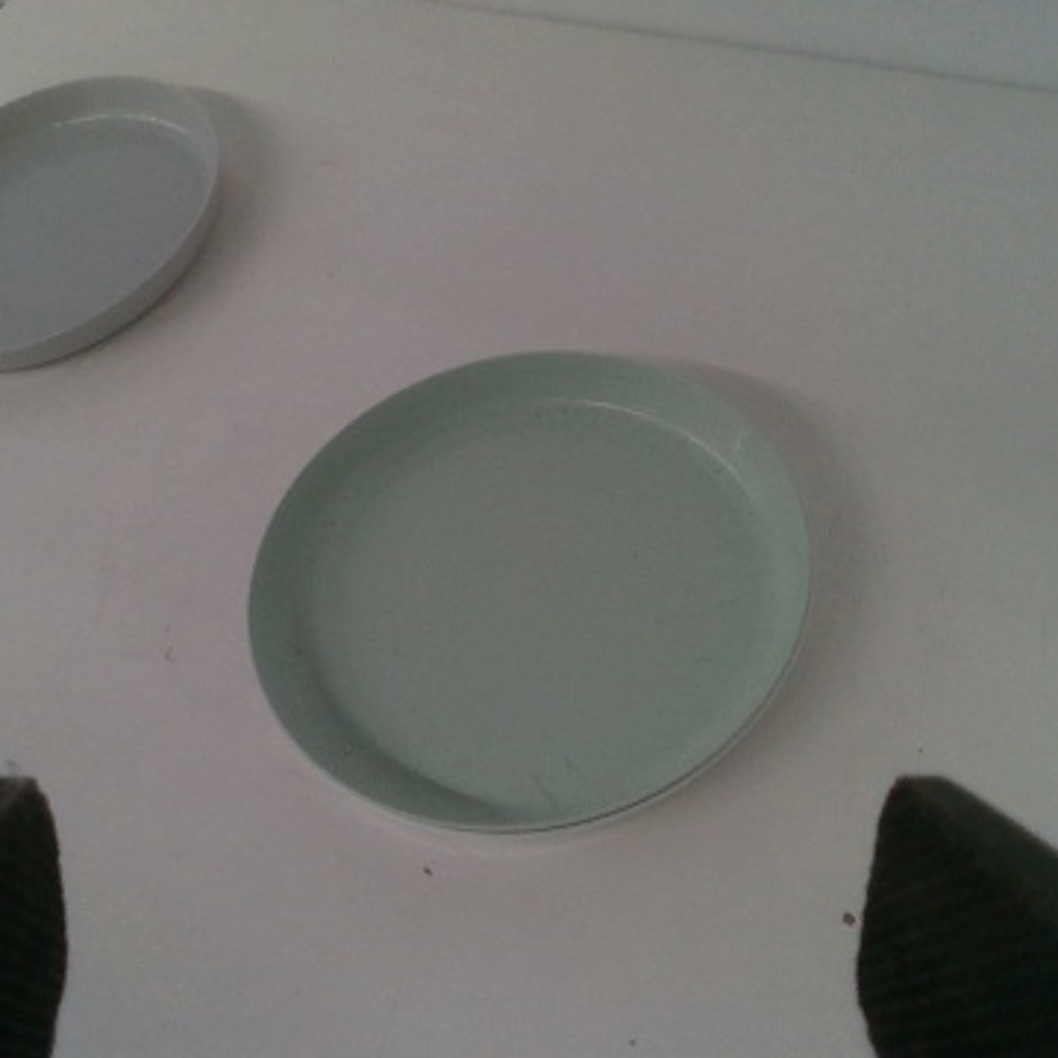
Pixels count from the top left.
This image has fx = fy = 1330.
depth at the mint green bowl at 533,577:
45.4 cm.
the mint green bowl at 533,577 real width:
18.2 cm.
